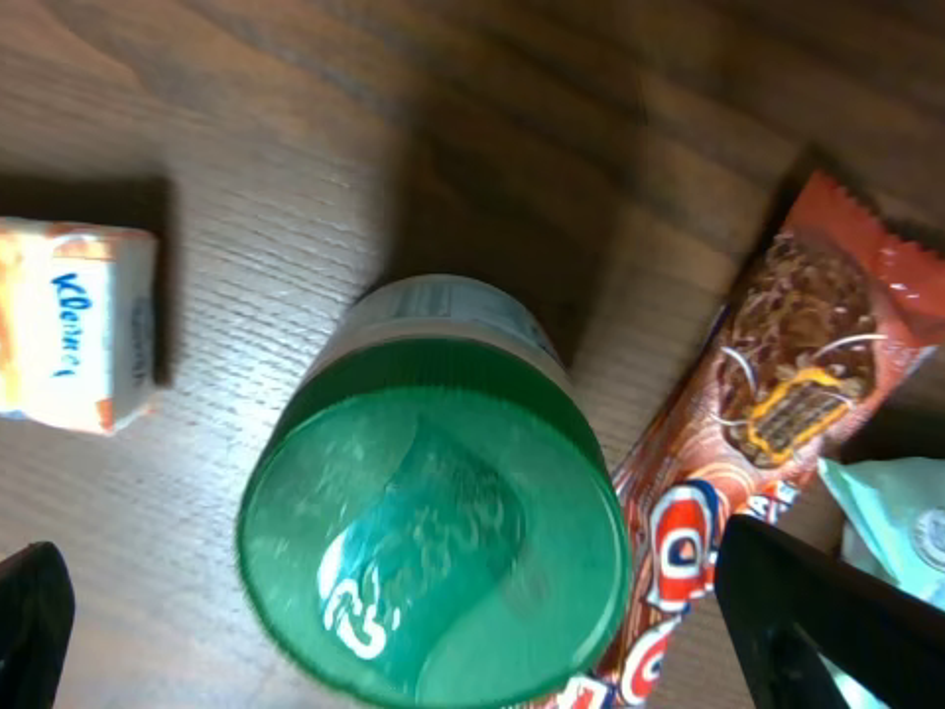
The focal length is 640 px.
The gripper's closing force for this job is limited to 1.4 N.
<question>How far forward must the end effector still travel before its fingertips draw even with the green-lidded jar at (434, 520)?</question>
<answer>1 centimetre</answer>
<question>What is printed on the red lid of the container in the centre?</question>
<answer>The lid is green, not red.</answer>
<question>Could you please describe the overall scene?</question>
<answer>A container with a glossy green lid stands on a dark wood-grain surface, with dark gripper fingers visible at the lower left and lower right. To its left is a small orange and white packet with blue lettering. To its right are a reddish-brown snack bar wrapper and a pale teal package that is partly out of view.</answer>
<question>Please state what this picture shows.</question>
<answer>The picture shows a container with a green lid on a wooden surface, surrounded by a small orange and white packet, a reddish-brown snack bar wrapper and a pale teal package.</answer>
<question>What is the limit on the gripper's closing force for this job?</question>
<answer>1.4 N</answer>
